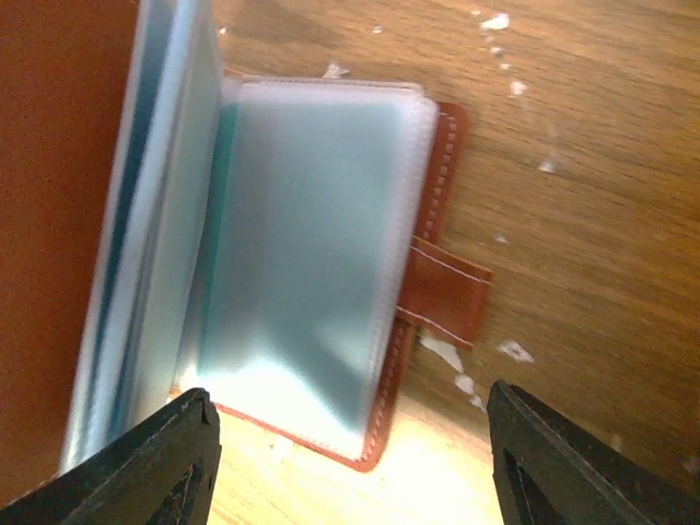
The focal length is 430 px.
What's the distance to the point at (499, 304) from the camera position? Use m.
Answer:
Approximately 0.113 meters.
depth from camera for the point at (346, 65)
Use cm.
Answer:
Maybe 12.2 centimeters.
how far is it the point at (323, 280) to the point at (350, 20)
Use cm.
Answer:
roughly 7.5 centimeters
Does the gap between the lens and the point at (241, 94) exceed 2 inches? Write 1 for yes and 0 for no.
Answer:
1
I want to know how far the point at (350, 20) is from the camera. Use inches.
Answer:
I'd estimate 4.8 inches.
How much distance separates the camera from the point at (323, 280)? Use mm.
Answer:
Close to 124 millimeters.
